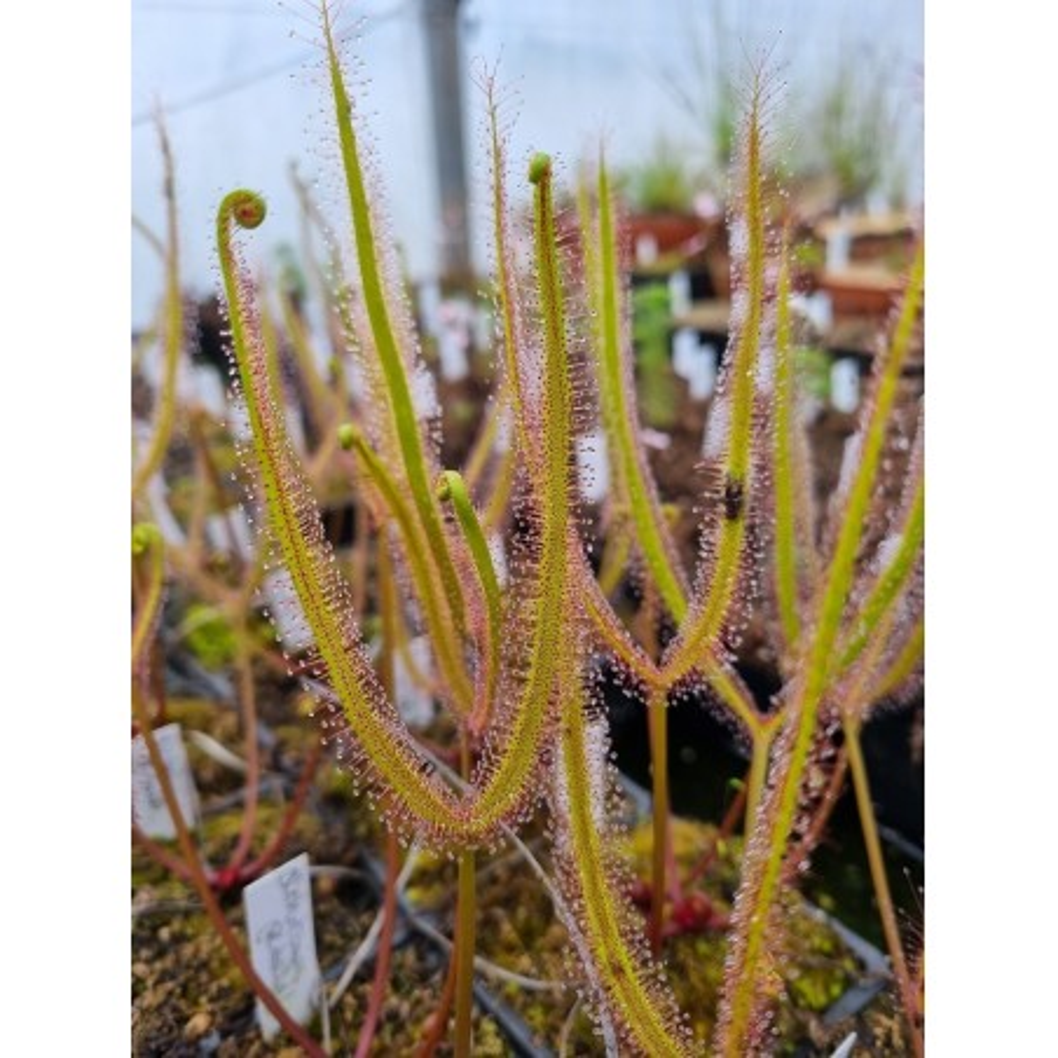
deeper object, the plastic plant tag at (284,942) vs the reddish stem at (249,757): reddish stem
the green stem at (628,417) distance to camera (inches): 15
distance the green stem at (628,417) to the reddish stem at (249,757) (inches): 7
